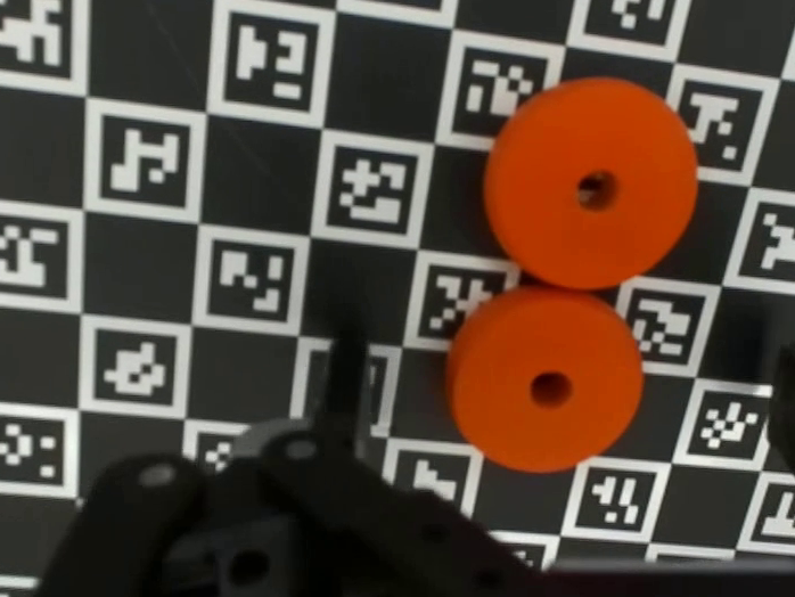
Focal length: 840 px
Would you mind estimating how wide the orange disc near (x=590, y=164) is? (Unit: millimeters) Roughly is fine.
=> roughly 37mm
Tell me how far into the scene the orange disc near (x=590, y=164) sits, measured from the camera. (Unit: millimeters) Roughly is fine.
=> 142mm from the camera.
